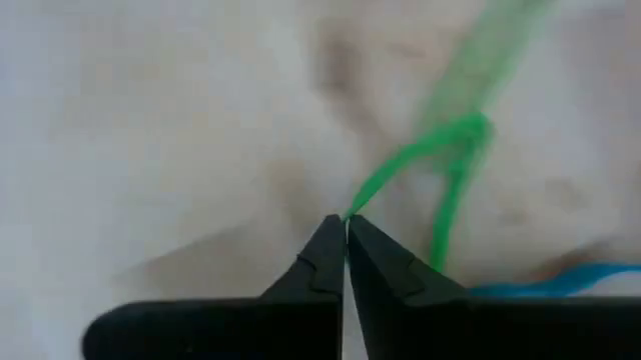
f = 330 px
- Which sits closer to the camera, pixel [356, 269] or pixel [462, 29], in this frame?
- pixel [356, 269]
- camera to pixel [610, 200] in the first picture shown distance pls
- ~12.4 centimetres
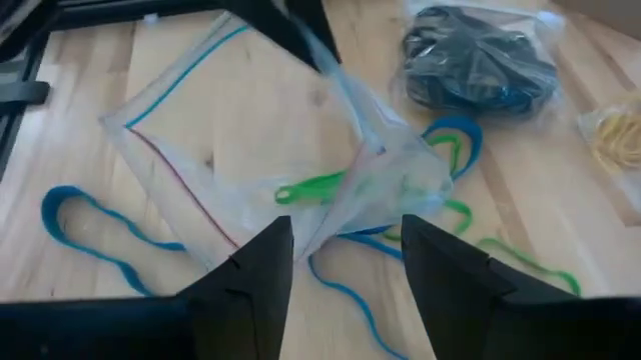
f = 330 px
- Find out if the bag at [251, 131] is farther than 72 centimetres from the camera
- no
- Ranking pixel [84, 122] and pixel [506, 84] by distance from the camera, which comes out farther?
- pixel [84, 122]
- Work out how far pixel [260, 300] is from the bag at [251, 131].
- ~24.4 centimetres
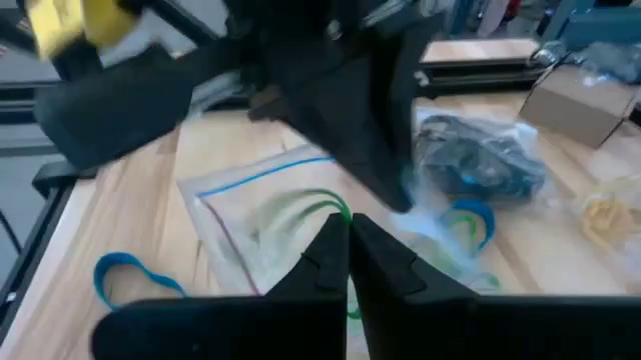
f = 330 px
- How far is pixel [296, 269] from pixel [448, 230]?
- ~28.7 centimetres
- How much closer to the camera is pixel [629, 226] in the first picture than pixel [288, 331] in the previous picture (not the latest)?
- 9.4 centimetres
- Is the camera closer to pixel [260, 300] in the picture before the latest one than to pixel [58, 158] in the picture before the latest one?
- yes
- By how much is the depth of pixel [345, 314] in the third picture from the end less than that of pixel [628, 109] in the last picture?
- 29.1 centimetres
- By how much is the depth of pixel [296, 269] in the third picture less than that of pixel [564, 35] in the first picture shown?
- 5.6 centimetres
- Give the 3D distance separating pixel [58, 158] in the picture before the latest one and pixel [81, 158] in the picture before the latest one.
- ~2.1 centimetres
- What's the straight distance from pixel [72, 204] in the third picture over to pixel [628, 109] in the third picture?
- ~65.7 centimetres
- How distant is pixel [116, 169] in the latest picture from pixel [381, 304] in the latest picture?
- ~37.3 centimetres
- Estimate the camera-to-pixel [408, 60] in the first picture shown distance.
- ~12.1 centimetres
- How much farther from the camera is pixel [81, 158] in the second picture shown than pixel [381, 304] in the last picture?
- 21.5 centimetres
